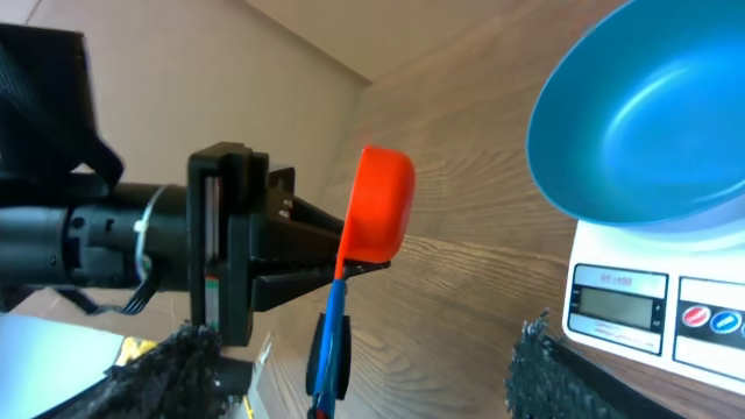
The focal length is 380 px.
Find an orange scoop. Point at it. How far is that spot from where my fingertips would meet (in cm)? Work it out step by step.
Where the fingertips would meet: at (368, 346), depth ≈ 9.5 cm
Orange scoop: at (381, 197), depth ≈ 16.7 cm
Forward = object depth - fingertip depth = 16.7 - 9.5 = 7.2 cm
Right of the fingertips ≈ 0.5 cm
Down from the fingertips ≈ -3.9 cm
Total distance = sqrt(forward^2 + right^2 + down^2) = sqrt(7.2^2 + 0.5^2 + (-3.9)^2) = 8.2 cm
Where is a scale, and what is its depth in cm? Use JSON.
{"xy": [655, 302], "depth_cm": 25.7}
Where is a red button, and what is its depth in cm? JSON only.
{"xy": [696, 314], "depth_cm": 23.8}
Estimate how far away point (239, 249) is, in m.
0.171
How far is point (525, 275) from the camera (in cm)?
37.7
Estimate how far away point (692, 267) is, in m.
0.245
